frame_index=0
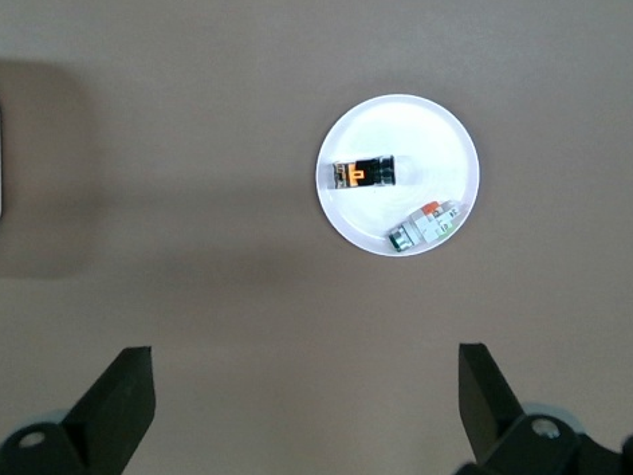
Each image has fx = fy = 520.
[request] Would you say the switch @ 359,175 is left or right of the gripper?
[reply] right
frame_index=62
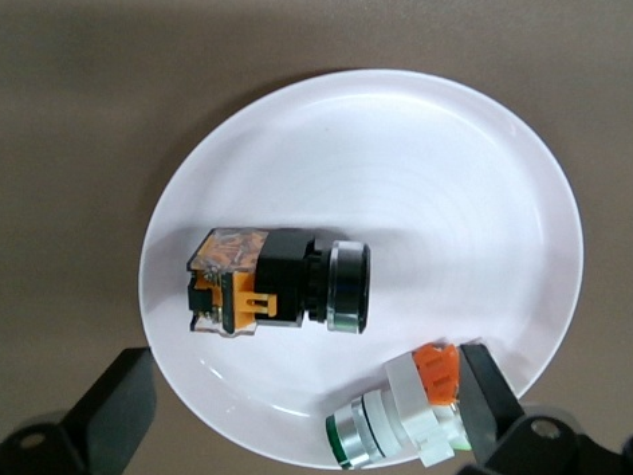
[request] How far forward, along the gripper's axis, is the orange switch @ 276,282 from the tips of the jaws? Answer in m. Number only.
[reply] 0.025
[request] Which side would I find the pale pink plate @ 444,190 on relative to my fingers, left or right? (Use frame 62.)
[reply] right
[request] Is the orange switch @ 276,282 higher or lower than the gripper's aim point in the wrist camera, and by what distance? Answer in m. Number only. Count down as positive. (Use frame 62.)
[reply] -0.015
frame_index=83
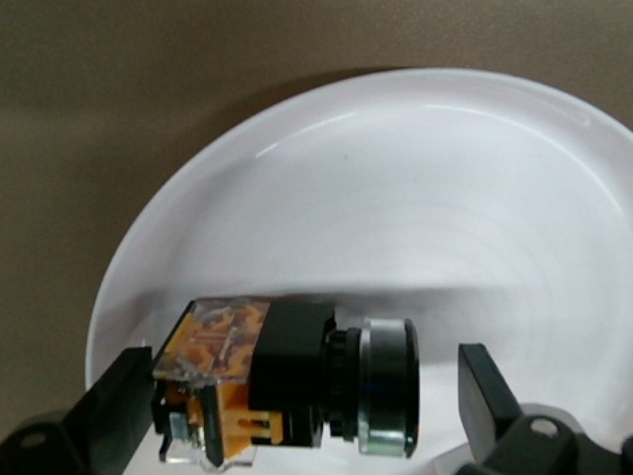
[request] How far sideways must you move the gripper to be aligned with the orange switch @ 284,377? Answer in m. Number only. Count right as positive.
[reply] -0.003
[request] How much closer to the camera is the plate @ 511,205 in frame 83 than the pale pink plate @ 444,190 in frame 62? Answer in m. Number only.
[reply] 0.068
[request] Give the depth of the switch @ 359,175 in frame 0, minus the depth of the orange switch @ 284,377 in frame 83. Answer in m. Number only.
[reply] 0.439
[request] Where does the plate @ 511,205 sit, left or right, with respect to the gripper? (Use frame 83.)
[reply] right
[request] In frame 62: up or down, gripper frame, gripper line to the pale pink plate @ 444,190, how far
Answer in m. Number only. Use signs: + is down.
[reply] -0.042
